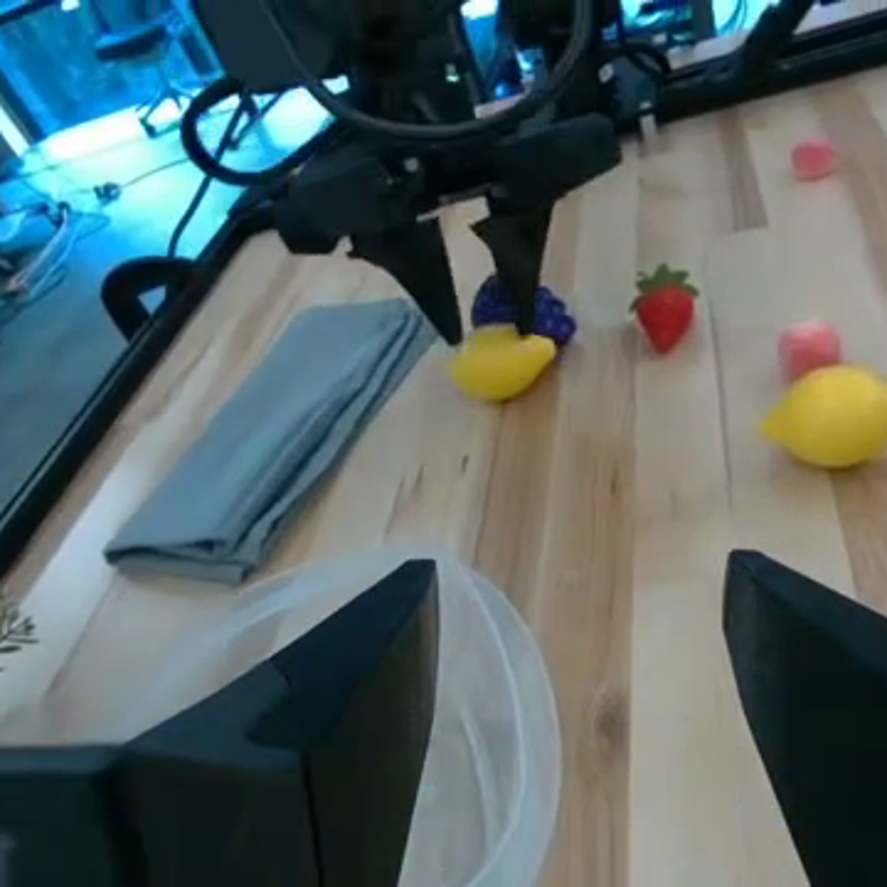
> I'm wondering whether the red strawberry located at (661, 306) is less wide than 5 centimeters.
yes
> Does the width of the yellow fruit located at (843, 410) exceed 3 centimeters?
yes
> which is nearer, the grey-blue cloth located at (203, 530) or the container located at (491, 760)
the container
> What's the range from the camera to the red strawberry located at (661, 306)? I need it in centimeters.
45.0 centimeters
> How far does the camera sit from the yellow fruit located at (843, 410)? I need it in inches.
13.2 inches
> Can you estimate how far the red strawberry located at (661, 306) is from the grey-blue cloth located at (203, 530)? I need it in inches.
11.0 inches
